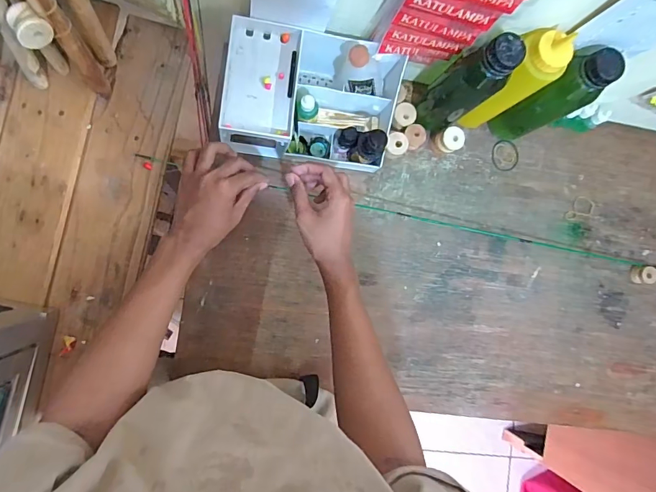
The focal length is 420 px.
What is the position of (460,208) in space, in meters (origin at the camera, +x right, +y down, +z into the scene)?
(0.203, -0.058, 0.666)

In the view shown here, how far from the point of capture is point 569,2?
18.98 inches

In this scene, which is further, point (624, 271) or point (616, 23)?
point (624, 271)

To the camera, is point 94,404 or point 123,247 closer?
point 94,404

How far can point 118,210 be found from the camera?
47.4 cm

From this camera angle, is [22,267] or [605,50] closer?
[22,267]

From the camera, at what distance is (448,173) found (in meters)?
0.666

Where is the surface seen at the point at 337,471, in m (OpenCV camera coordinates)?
(0.006, 0.171, 0.316)

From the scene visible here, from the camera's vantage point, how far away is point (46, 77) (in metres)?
0.461

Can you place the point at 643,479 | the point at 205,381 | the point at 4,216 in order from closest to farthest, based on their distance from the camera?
the point at 205,381 → the point at 4,216 → the point at 643,479

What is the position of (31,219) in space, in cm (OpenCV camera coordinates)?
(-34.0, -3.0, 45.1)

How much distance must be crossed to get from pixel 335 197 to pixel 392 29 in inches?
8.32

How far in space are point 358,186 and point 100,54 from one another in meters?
0.372

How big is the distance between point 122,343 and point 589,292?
0.696m

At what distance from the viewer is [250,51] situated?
521 mm

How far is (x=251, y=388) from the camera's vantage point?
39.3cm

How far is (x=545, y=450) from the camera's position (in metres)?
1.287

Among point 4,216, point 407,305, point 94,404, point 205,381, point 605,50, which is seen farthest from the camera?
point 407,305

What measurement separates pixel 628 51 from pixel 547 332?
0.404m

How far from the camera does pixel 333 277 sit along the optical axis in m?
0.477

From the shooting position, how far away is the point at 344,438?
351 mm

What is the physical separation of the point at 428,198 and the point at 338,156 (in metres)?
0.158

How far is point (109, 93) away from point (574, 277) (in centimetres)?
73.1
